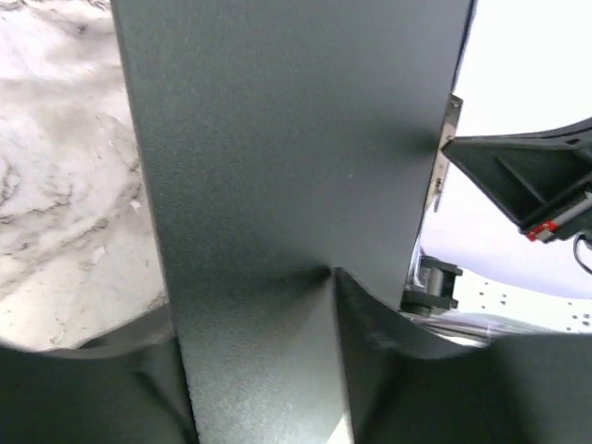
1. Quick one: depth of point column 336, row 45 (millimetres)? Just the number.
107
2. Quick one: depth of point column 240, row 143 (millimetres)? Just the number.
82
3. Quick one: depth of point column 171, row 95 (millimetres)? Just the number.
64
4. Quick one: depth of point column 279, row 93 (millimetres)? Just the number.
89
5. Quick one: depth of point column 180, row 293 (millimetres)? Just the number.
78
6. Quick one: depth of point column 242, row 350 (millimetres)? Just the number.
104
